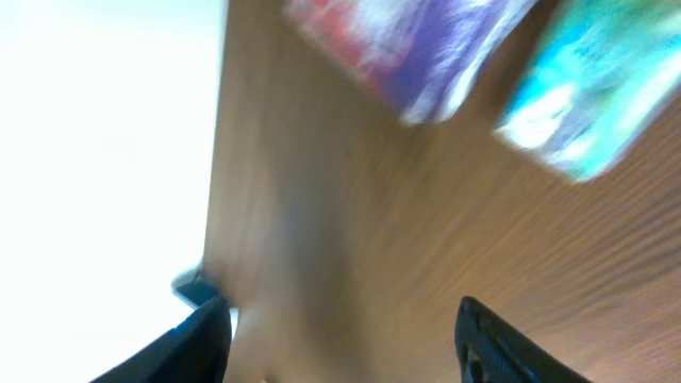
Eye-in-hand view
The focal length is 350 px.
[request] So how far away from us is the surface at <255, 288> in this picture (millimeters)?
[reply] 507mm
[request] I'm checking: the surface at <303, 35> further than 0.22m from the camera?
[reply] yes
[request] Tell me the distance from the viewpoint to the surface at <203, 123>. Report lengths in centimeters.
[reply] 46.6cm
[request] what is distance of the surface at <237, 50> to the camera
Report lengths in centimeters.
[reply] 37.4cm
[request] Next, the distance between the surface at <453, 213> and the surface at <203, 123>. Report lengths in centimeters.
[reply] 36.1cm
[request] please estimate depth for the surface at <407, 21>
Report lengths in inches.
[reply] 8.8in
